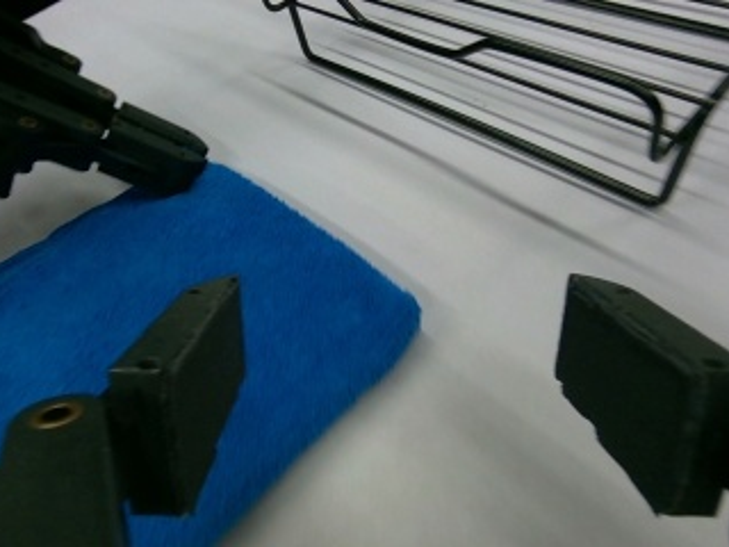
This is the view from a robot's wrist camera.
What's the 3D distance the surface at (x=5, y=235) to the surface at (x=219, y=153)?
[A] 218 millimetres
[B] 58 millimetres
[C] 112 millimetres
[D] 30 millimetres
C

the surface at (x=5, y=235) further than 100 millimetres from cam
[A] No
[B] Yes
B

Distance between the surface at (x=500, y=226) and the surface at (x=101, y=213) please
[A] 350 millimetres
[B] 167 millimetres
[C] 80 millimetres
B

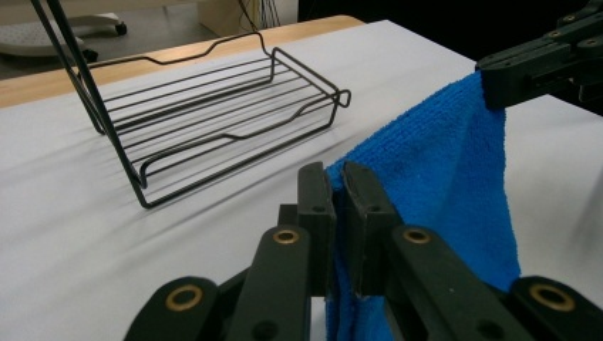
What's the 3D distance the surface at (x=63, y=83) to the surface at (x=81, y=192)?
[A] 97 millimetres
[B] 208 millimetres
B

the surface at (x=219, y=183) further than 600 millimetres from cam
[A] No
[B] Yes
A

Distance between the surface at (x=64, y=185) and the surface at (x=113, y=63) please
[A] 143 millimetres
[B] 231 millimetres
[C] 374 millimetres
B

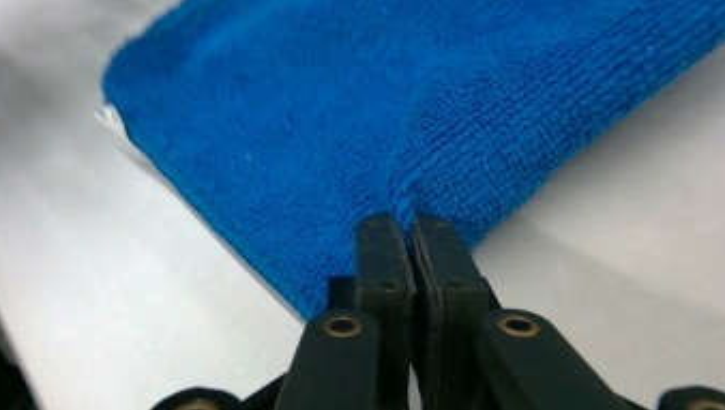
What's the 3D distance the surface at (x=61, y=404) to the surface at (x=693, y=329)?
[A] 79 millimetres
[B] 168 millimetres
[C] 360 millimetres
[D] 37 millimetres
B

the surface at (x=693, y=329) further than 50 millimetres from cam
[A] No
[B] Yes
B

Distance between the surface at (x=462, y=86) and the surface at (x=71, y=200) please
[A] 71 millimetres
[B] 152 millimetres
B

